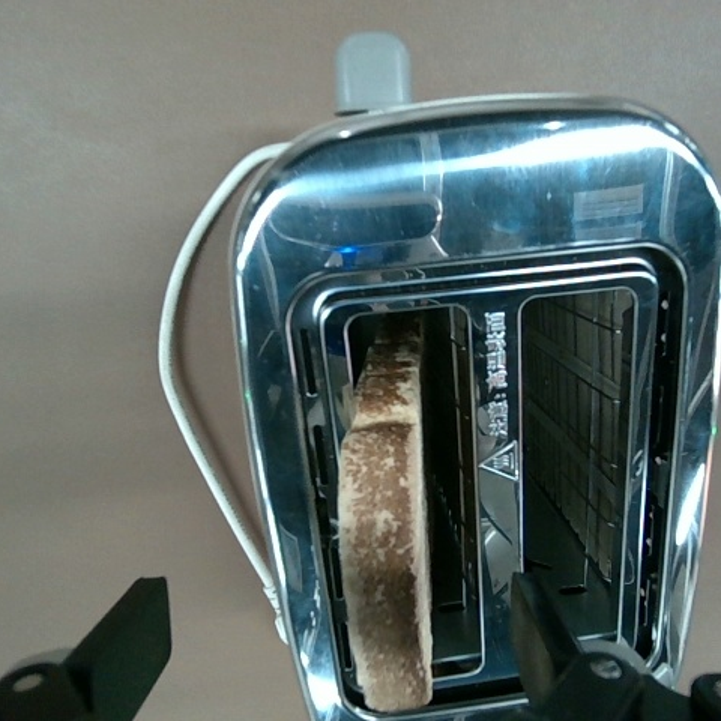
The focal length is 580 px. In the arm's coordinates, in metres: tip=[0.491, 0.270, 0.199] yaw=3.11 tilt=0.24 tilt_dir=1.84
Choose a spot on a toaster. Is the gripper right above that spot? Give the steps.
Toaster: at (544, 229)
Spot straight below the gripper: (343, 586)
Error right in the image ≈ 0.061 m
Error up in the image ≈ 0.095 m
Image right, in the arm's axes = (cos(yaw), sin(yaw)) = (cos(3.11), sin(3.11)) = (-1.000, 0.032)
Image up, in the arm's axes = (-sin(yaw), cos(yaw)) = (-0.032, -1.000)
Move = error right × image right + error up × image up = 0.061 × (-1.000, 0.032) + 0.095 × (-0.032, -1.000) = (-0.064, -0.093) m
New position = tip + move = (0.491, 0.270) + (-0.064, -0.093) = (0.427, 0.177) m
Length of the move = √((-0.064)² + (-0.093)²) = 0.113 m
Lined up (within 0.02 m)? 0.113 ≥ 0.02, so no
